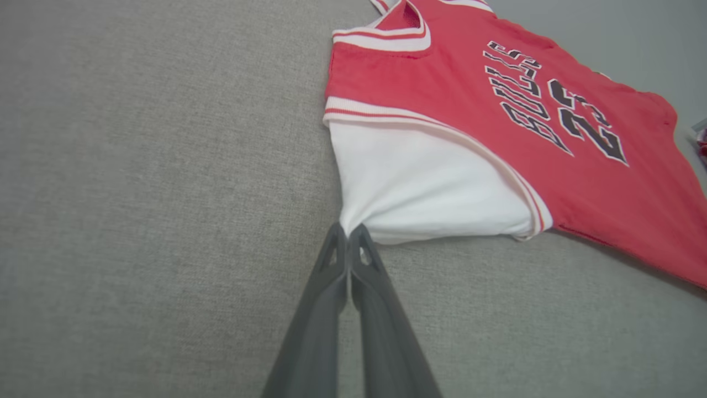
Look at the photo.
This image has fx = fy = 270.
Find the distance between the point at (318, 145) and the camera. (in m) The depth is 0.154 m.
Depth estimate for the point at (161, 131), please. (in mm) I'd estimate 132 mm.
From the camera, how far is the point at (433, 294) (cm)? 14.5 cm or so.
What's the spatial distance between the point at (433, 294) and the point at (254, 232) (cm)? About 9.7 cm.
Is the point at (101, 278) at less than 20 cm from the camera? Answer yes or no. Yes
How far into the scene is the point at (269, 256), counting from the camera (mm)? I'd say 126 mm.
